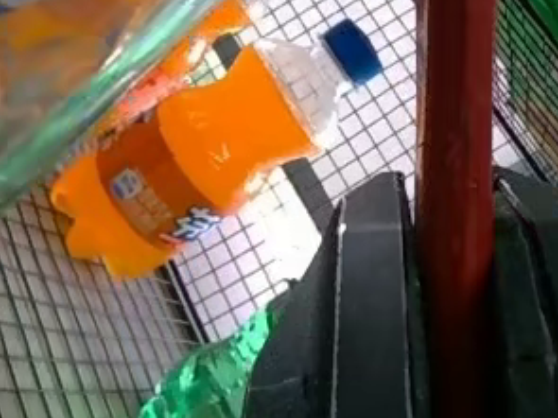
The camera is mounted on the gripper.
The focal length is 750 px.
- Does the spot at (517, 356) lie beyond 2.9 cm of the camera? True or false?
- true
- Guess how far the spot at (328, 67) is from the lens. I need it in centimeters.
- around 33.0 cm
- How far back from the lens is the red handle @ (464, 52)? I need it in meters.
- around 0.064 m
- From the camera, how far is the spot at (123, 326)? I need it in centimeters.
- around 35.7 cm
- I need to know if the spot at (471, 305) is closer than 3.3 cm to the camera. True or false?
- false
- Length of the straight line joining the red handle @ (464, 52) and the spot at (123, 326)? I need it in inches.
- around 12.3 in
